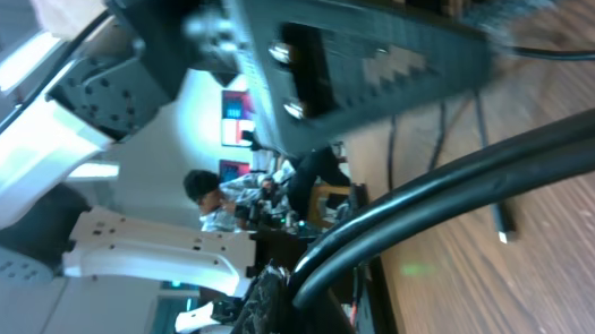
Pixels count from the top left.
> Quick one: depth of point (83, 120) (mm)? Digits only.
251
> Please tell me the depth of point (421, 87) as seen from the camera. In mm, please. Digits only.
107
> Which of these is closer to the viewer: point (418, 13) or point (160, 165)?
point (418, 13)
> what depth is point (377, 165) at
In mm, please. Digits only.
511
